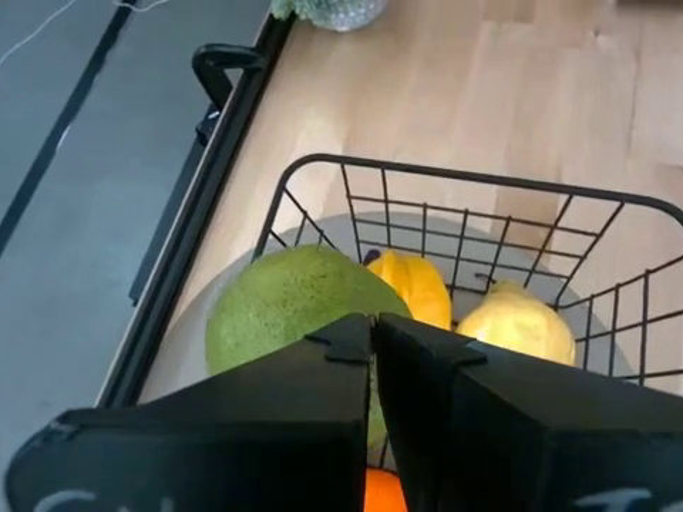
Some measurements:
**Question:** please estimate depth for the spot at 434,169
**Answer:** 262 mm.

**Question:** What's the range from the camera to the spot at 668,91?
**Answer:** 407 mm.

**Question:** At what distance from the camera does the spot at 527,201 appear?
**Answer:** 389 mm.

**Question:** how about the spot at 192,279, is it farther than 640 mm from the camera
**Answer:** No.

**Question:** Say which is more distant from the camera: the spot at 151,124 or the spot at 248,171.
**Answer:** The spot at 151,124.

